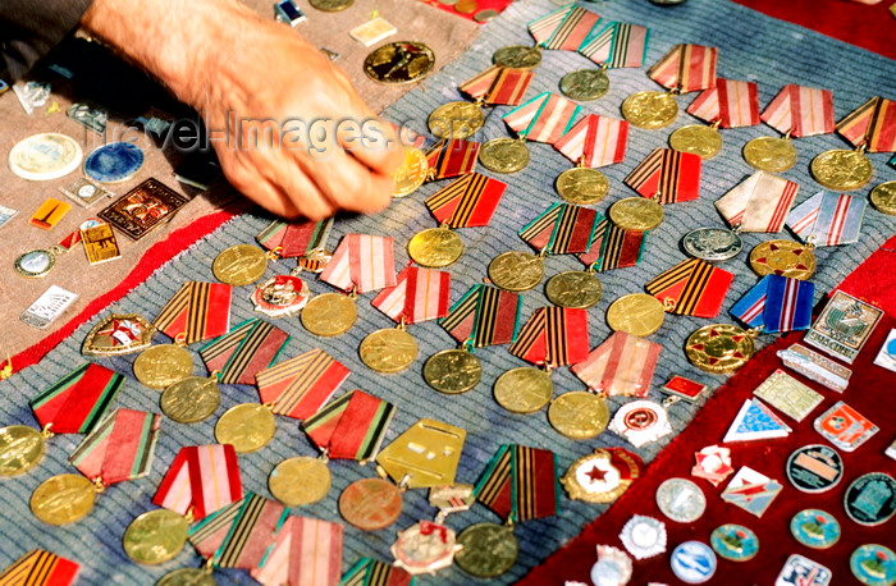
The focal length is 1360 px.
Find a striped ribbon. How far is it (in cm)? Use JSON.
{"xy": [77, 399], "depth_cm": 71.7}
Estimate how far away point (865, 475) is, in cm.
66.5
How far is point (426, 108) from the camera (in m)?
0.85
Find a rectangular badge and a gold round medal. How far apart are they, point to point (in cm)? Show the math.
Rectangular badge: pixel (144, 209), depth ≈ 81.2 cm
Gold round medal: pixel (720, 348), depth ≈ 71.1 cm
Gap across the image ≈ 33.3 cm
Depth gap = 81.2 − 71.1 = 10.1 cm
Total distance = √(gap across the image² + depth gap²) = √(33.3² + 10.1²) = 34.8 cm
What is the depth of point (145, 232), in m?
0.80
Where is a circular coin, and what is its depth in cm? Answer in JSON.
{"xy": [400, 63], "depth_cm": 87.8}
